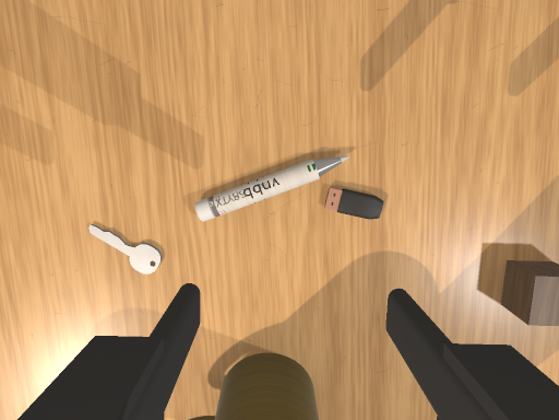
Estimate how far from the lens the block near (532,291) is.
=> ~265 millimetres.
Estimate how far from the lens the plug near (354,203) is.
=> ~278 millimetres.
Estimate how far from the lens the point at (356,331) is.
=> ~303 millimetres.
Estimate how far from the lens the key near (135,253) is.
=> ~286 millimetres.
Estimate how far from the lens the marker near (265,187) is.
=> ~269 millimetres.
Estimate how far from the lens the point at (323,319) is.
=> ~301 millimetres.
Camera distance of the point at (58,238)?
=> ~287 millimetres.
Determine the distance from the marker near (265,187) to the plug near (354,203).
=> ~61 millimetres.
